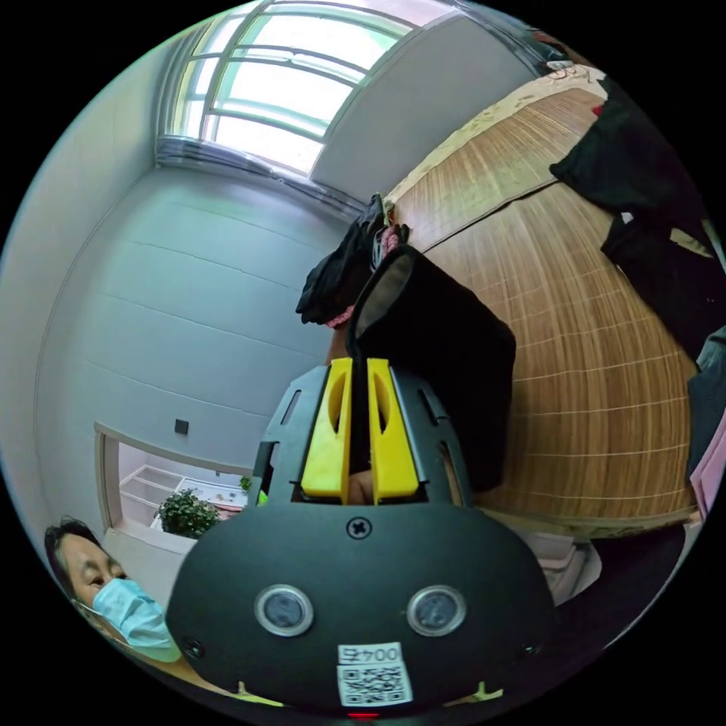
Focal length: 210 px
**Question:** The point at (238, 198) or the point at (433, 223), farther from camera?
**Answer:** point at (238, 198)

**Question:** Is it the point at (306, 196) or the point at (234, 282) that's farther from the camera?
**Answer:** point at (306, 196)

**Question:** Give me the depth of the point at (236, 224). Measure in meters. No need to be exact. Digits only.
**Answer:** 1.4

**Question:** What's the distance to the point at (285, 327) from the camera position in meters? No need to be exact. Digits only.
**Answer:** 1.6

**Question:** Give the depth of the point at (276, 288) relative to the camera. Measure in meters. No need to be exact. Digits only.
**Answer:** 1.6

